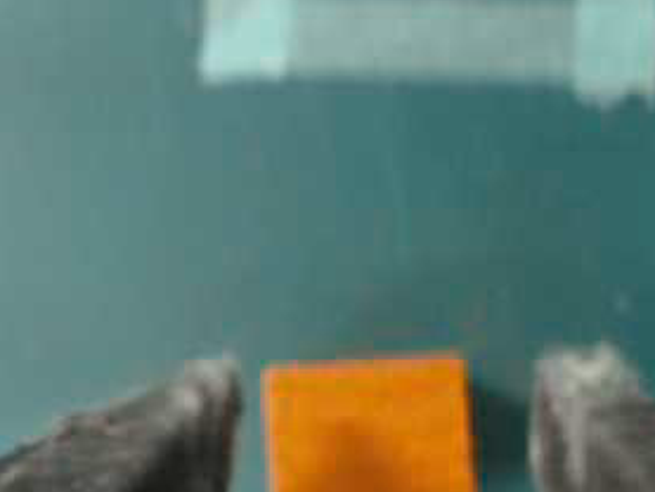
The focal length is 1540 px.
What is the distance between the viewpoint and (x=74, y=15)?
0.220 meters

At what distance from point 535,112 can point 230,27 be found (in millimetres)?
45

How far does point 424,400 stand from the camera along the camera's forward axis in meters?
0.185

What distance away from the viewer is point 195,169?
0.216 metres

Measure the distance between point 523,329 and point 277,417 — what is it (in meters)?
0.043

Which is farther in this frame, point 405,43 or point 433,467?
point 405,43

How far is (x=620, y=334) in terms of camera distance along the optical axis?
0.690ft

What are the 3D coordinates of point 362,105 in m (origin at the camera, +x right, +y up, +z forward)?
(0.005, 0.020, 0.217)

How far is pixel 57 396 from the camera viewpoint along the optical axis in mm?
209

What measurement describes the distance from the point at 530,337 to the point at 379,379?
33 mm

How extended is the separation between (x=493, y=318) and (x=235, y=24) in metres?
0.055

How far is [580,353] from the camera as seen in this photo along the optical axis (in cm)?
21.0

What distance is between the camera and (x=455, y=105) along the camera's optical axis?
0.217 metres

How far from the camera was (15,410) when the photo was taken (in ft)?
0.686

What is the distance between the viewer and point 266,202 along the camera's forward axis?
215mm

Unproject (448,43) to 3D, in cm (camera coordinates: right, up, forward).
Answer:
(1.7, 2.9, 21.9)

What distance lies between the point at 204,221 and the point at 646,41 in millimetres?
68

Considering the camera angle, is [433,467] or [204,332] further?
[204,332]

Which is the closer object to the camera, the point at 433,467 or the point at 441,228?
the point at 433,467

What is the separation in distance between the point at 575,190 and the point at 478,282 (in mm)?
19

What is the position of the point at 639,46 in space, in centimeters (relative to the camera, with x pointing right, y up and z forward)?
(4.4, 2.8, 21.9)
